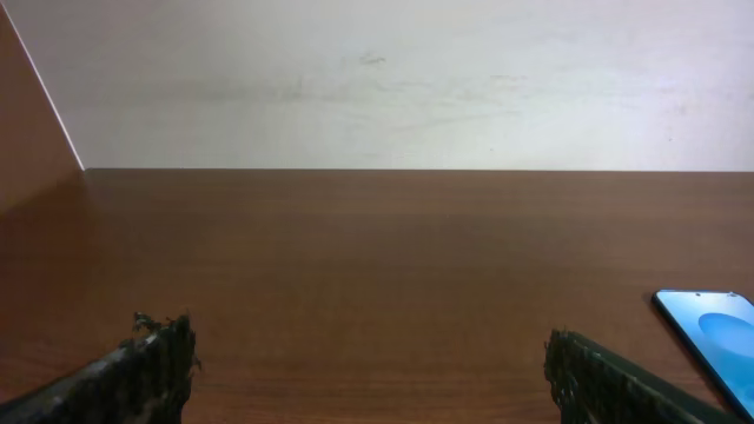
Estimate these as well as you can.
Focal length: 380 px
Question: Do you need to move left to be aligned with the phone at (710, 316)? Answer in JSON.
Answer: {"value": false}

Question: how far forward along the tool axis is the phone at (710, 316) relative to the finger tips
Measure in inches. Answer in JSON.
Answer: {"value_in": 7.2}

